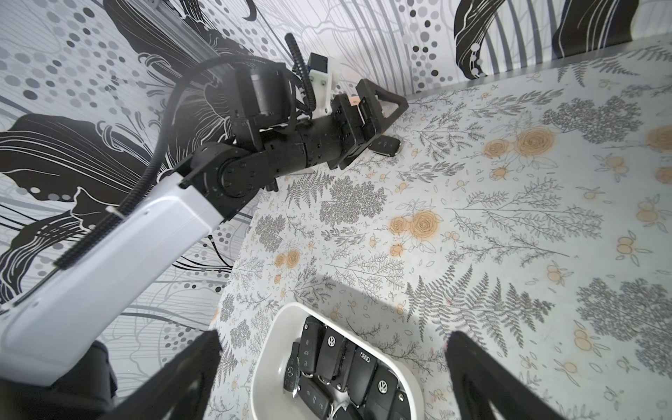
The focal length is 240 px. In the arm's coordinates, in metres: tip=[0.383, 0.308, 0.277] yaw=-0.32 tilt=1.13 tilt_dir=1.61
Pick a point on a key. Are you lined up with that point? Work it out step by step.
Key: pixel (386, 145)
Spot straight below the gripper: (466, 359)
Error right in the image ≈ -0.047 m
Error up in the image ≈ 0.326 m
Image right, in the arm's axes = (cos(yaw), sin(yaw)) = (cos(-0.32), sin(-0.32)) = (0.949, -0.315)
Image up, in the arm's axes = (-sin(yaw), cos(yaw)) = (0.315, 0.949)
Move = error right × image right + error up × image up = -0.047 × (0.949, -0.315) + 0.326 × (0.315, 0.949) = (0.058, 0.324) m
Target = tip + move = (0.383, 0.308) + (0.058, 0.324) = (0.441, 0.632) m
Distance to move = √(0.058² + 0.324²) = 0.329 m
Lined up (within 0.02 m)? 0.329 ≥ 0.02, so no
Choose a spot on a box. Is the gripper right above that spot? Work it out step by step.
Box: pixel (269, 349)
Spot straight below the gripper: (466, 359)
Error right in the image ≈ -0.288 m
Error up in the image ≈ 0.013 m
Image right, in the arm's axes = (cos(yaw), sin(yaw)) = (cos(-0.32), sin(-0.32)) = (0.949, -0.315)
Image up, in the arm's axes = (-sin(yaw), cos(yaw)) = (0.315, 0.949)
Move = error right × image right + error up × image up = -0.288 × (0.949, -0.315) + 0.013 × (0.315, 0.949) = (-0.269, 0.103) m
Target = tip + move = (0.383, 0.308) + (-0.269, 0.103) = (0.114, 0.411) m
Distance to move = √((-0.269)² + 0.103²) = 0.288 m
Lined up (within 0.02 m)? 0.288 ≥ 0.02, so no
